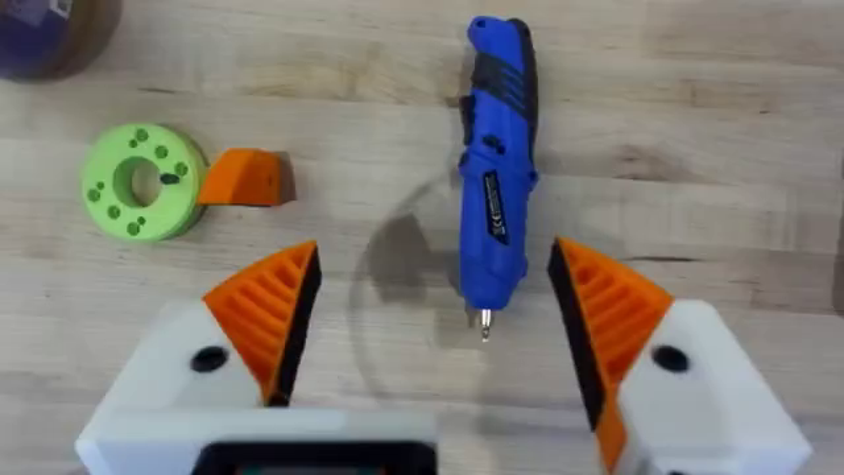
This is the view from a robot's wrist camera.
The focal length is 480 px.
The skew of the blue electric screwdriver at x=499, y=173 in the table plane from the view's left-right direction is 90 degrees.
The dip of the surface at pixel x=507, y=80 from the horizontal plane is 2 degrees.
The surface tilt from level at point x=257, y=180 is 88 degrees.
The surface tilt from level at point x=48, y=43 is 84 degrees.
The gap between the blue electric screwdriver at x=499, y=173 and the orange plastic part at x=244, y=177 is 5.1 in.
